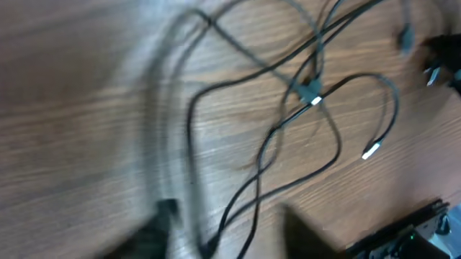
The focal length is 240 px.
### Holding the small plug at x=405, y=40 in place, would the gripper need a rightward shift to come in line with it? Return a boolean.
True

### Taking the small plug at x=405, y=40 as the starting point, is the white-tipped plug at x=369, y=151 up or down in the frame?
down

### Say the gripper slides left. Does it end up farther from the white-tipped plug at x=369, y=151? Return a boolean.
True

